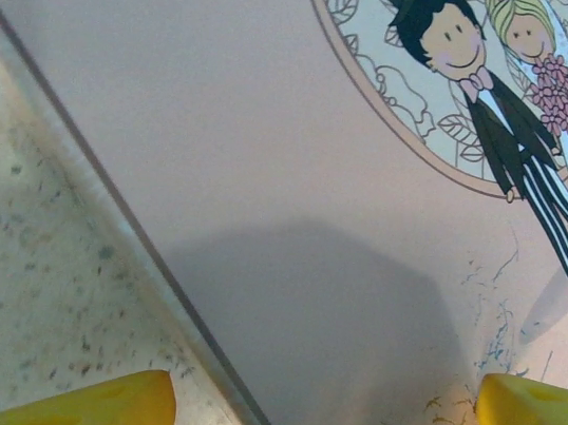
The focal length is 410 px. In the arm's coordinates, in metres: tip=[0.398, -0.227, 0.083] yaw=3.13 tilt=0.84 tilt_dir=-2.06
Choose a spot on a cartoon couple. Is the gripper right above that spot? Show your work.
Cartoon couple: pixel (439, 29)
Going straight down, the gripper lands at: (324, 394)
Offset right in the picture ≈ 0.027 m
Offset up in the picture ≈ 0.096 m
Picture right, in the arm's axes = (cos(yaw), sin(yaw)) = (cos(3.13), sin(3.13)) = (-1.000, 0.012)
Picture up, in the arm's axes = (-sin(yaw), cos(yaw)) = (-0.012, -1.000)
Move = offset right × picture right + offset up × picture up = 0.027 × (-1.000, 0.012) + 0.096 × (-0.012, -1.000) = (-0.028, -0.096) m
Target = tip + move = (0.398, -0.227) + (-0.028, -0.096) = (0.370, -0.323) m
Distance to move = √((-0.028)² + (-0.096)²) = 0.100 m
Lined up (within 0.02 m)? 0.100 ≥ 0.02, so no
